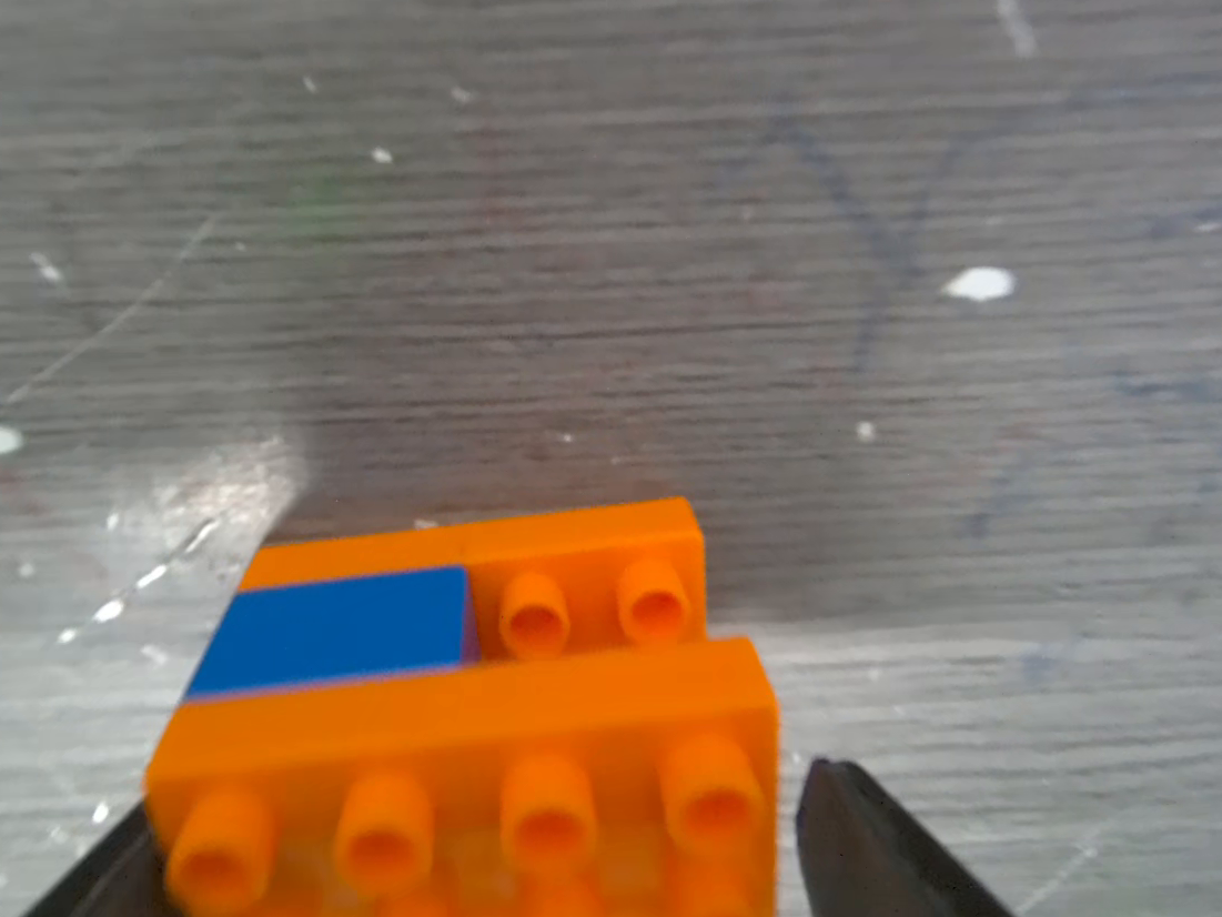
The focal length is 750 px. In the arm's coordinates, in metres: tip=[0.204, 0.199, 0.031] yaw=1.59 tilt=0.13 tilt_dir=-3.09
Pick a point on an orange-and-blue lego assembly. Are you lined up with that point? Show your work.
Orange-and-blue lego assembly: pixel (522, 807)
Going straight down, the gripper lands at: (546, 795)
Gap right in the image ~ -0.003 m
Gap up in the image ~ 0.020 m
Image right, in the arm's axes = (cos(yaw), sin(yaw)) = (cos(1.59), sin(1.59)) = (-0.019, 1.000)
Image up, in the arm's axes = (-sin(yaw), cos(yaw)) = (-1.000, -0.019)
Move = gap right * image right + gap up * image up = -0.003 * (-0.019, 1.000) + 0.020 * (-1.000, -0.019) = (-0.020, -0.003) m
Goal = tip + move = (0.204, 0.199) + (-0.020, -0.003) = (0.184, 0.196) m
Length of the move = sqrt((-0.020)**2 + (-0.003)**2) = 0.02022 m
Lined up (within 0.02 m)? 0.02022 >= 0.02, so no
